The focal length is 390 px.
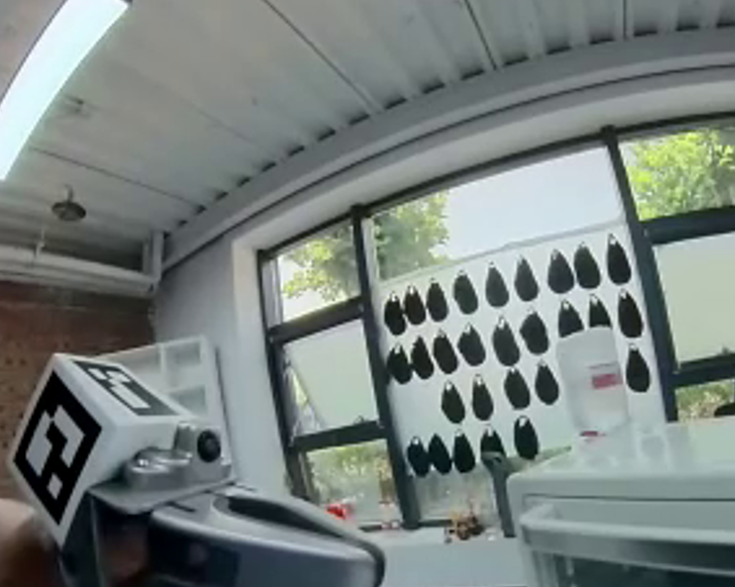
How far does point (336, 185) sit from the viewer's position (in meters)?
2.713

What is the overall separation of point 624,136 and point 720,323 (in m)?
1.287

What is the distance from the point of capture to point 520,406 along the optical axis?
2.076 metres

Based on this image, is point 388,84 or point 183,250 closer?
point 388,84

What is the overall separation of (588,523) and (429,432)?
2.236 meters

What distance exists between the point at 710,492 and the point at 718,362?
2.066 metres

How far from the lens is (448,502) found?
7.214ft

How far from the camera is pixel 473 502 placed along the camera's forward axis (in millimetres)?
2026

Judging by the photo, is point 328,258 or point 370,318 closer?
point 370,318

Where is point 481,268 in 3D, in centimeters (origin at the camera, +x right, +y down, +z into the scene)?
(67.8, -17.0, 240.2)

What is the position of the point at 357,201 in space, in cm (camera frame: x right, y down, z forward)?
(-8.2, -62.9, 288.5)

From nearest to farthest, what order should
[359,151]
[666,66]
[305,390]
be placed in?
[666,66]
[359,151]
[305,390]

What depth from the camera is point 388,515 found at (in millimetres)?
2383

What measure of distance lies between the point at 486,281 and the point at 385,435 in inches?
45.82

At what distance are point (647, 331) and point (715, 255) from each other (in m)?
0.617

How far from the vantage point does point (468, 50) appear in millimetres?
2081

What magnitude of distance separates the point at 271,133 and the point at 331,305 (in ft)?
3.825

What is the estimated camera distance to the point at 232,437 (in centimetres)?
282.6

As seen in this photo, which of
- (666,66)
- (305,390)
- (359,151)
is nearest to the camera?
(666,66)

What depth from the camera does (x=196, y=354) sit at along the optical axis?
2.862m

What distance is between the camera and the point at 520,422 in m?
2.056

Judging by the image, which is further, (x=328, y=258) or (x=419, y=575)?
(x=328, y=258)

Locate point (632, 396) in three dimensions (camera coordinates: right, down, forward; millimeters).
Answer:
(1376, 491, 1704)
